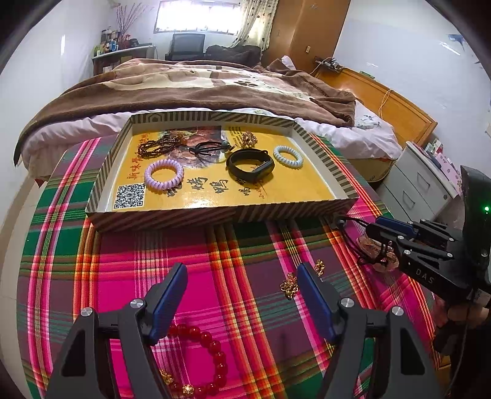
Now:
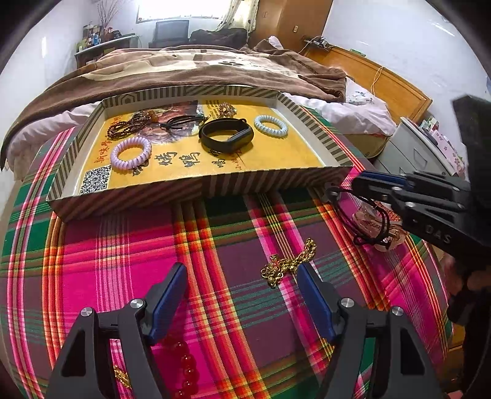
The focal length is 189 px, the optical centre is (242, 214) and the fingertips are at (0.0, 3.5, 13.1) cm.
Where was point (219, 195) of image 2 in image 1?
[246, 221]
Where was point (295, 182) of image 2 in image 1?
[309, 212]
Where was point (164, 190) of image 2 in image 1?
[202, 215]
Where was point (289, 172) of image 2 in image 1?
[306, 204]
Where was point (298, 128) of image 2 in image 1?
[312, 159]
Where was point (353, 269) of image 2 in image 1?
[354, 286]
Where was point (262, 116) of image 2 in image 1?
[280, 146]
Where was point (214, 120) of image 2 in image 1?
[240, 150]
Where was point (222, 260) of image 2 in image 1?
[249, 275]
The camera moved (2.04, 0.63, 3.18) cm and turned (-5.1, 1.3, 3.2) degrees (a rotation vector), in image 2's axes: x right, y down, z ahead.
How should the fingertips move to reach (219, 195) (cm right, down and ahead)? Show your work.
Match in image 1: (246, 221)
Lens distortion: small
Without the rotation = (246, 221) rotated by (5.1, -1.3, -3.2) degrees = (242, 204)
Shift in x = 242 - 219 = 23 px
Pixels from centre = 242 - 242 = 0 px
Depth = (focal length · move right - pixels from centre · move ahead) / shift = (189 · 2.04 - 0 · 3.18) / 23 = (385.56 - 0) / 23 = 385.56 / 23 = 16.8 cm
Right of the camera = (x - centre x) · depth / focal length = (219 - 242) · 16.8 / 189 = -2.0 cm
Down from the camera = (y - centre y) · depth / focal length = (195 - 214) · 16.8 / 189 = -1.7 cm
From the fingertips = (right, down, depth) - fingertips = (-2.0, -1.7, 16.8) - (0.0, 3.5, 13.1) = (-2.0, -5.2, 3.7) cm
Is that point where the fingertips would close? no
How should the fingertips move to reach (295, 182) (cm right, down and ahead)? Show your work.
Match in image 1: (309, 212)
Lens distortion: small
Without the rotation = (309, 212) rotated by (5.1, -1.3, -3.2) degrees = (304, 192)
Shift in y = 192 - 182 = 10 px
Pixels from centre = 192 - 214 = -22 px
Depth = (focal length · move down - pixels from centre · move ahead) / shift = (189 · 0.63 - (-22) · 3.18) / 10 = (119.07 - (-69.96)) / 10 = 189.03 / 10 = 18.9 cm
Right of the camera ≈ 5.4 cm
Down from the camera ≈ -3.4 cm
From the fingertips = (right, down, depth) - fingertips = (5.4, -3.4, 18.9) - (0.0, 3.5, 13.1) = (5.4, -6.9, 5.8) cm
Is that point where the fingertips would close? no
